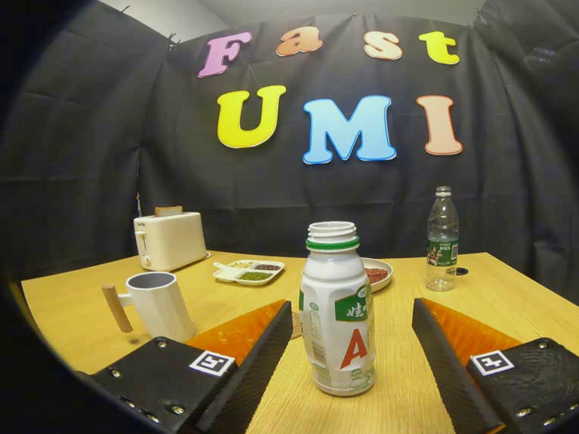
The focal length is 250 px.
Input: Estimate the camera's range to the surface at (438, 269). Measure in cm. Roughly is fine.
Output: 39 cm
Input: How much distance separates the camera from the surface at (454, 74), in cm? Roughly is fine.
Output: 65 cm
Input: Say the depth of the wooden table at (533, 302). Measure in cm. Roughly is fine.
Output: 23 cm
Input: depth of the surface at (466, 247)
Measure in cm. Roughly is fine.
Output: 70 cm
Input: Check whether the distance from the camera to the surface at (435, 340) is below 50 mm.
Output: No
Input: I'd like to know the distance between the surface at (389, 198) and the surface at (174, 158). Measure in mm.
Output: 894 mm
